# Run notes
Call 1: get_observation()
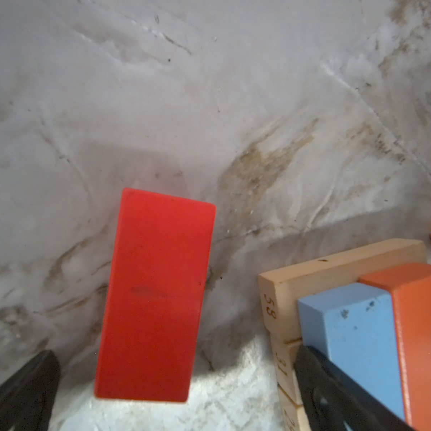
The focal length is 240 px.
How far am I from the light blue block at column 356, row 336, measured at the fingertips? Approx. 6.5cm
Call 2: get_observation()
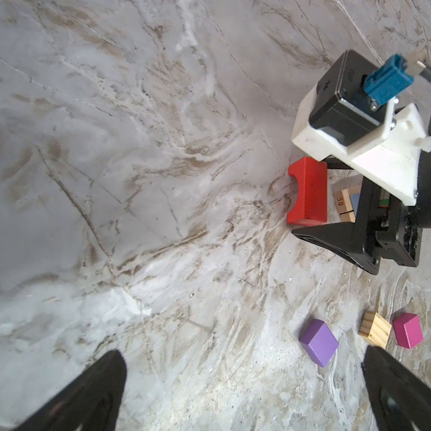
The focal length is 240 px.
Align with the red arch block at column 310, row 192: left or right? Right
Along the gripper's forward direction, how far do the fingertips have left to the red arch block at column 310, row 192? Approx. 17.0cm
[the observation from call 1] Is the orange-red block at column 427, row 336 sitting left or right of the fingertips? Right
